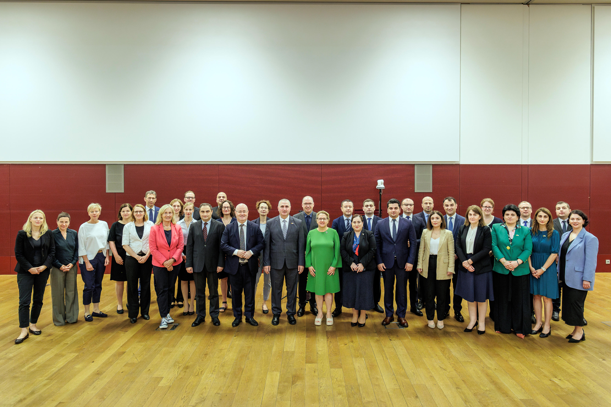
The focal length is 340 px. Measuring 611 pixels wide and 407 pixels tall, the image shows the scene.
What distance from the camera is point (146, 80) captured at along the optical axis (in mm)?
7781

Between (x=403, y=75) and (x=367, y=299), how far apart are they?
223 inches

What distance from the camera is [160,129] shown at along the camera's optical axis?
7793 millimetres

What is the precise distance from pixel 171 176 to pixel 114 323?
3.94 m

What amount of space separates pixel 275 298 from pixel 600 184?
8.08m

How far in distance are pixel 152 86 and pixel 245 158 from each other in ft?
8.67

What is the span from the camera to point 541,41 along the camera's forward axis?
785 centimetres

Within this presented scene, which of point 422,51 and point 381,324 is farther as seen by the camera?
point 422,51

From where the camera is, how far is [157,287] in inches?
177

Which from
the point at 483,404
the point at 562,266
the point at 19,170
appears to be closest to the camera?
the point at 483,404

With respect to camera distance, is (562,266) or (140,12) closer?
(562,266)

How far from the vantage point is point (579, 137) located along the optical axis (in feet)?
25.9

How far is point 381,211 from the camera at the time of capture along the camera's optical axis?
7992 millimetres

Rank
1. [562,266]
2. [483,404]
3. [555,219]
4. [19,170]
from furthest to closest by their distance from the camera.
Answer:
[19,170]
[555,219]
[562,266]
[483,404]

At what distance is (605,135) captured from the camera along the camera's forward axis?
786cm

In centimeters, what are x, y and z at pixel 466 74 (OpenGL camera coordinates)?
(372, 297, -788)

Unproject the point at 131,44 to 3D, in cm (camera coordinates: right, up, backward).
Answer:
(-393, 361, -773)

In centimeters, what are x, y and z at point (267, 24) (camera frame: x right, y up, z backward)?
(-87, 410, -782)

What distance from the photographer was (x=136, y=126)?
7773mm

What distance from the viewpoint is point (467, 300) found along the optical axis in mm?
4324

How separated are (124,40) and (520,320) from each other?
30.1ft

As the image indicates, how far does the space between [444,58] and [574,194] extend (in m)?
4.35

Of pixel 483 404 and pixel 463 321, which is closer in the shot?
pixel 483 404
